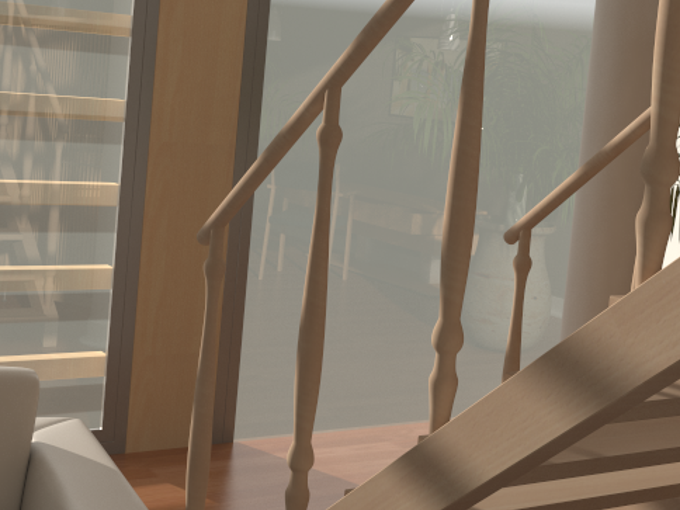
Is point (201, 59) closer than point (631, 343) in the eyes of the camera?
No

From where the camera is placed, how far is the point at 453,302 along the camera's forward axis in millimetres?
2099

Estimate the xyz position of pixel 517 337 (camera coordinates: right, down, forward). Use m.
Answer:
(0.47, 0.22, 3.35)

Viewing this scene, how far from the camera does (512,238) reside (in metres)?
3.35

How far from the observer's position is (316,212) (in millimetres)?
2437

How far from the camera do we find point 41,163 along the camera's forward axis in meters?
4.31

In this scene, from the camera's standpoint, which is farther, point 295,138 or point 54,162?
point 54,162

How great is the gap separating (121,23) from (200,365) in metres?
1.93

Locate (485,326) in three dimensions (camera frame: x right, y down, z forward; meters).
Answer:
(0.65, 0.32, 5.60)

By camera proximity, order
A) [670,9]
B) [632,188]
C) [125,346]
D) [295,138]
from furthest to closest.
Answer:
[125,346] > [632,188] > [295,138] > [670,9]

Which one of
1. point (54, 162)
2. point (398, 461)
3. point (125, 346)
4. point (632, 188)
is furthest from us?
point (125, 346)

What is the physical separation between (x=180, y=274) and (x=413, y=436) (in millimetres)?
1265

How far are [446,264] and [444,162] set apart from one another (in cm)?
326

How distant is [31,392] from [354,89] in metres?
2.47

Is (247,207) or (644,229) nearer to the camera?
(644,229)

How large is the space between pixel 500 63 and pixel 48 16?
81.1 inches

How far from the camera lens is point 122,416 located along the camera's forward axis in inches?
183

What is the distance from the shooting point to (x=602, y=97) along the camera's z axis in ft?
11.2

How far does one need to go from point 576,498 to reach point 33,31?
8.47 ft

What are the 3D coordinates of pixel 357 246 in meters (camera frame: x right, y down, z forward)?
(0.07, -0.04, 5.13)

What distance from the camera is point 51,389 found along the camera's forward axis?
14.7 ft

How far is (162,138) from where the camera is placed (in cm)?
454

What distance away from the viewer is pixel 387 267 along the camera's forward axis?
5.23 metres
